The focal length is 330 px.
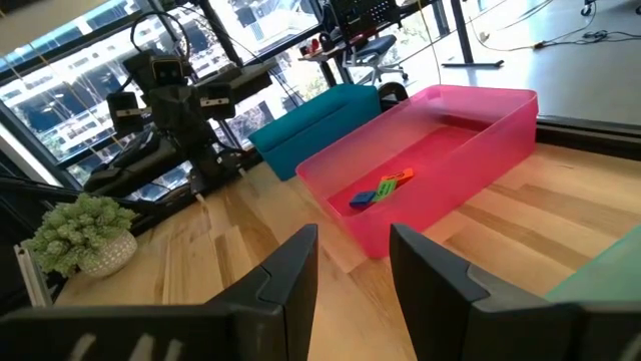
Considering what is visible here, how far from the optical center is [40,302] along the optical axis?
1.908 feet

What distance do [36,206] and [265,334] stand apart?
0.817 meters

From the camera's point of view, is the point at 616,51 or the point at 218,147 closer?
the point at 218,147

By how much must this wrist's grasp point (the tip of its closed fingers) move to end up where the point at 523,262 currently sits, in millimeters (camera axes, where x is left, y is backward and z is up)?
(-152, -158, -48)

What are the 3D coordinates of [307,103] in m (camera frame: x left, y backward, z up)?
(0.045, -0.766, 0.183)

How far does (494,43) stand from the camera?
11.435 ft

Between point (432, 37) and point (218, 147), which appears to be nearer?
point (218, 147)

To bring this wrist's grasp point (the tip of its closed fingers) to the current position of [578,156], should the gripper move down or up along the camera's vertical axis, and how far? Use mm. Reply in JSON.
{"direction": "up", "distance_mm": 44}

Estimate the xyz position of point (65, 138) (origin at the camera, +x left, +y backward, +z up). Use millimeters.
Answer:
(2454, -3009, 399)

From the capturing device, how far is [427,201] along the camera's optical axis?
331 mm

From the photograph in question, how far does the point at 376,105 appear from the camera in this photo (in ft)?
2.075

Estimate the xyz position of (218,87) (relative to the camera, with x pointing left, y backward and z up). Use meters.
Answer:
(0.187, -0.559, 0.162)

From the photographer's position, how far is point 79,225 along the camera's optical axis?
1.757 feet

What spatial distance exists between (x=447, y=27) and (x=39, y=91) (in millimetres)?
4344

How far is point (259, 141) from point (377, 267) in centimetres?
49.4

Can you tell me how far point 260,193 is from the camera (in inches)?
24.23

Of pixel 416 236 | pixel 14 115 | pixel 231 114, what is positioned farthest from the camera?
pixel 14 115

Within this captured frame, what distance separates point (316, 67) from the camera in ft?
12.312

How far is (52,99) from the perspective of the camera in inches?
112.45

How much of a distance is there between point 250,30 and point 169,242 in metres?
3.425

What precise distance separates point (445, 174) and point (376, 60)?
368.2 centimetres

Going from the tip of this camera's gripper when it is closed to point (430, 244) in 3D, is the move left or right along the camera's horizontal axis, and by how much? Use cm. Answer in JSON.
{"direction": "right", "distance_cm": 1.7}

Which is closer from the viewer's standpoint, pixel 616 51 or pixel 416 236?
pixel 416 236

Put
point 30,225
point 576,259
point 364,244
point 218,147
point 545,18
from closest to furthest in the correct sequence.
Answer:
point 576,259 < point 364,244 < point 30,225 < point 218,147 < point 545,18

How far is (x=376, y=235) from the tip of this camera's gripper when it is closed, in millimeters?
219

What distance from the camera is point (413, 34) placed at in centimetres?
384.6

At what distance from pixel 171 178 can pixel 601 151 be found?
41.08 inches
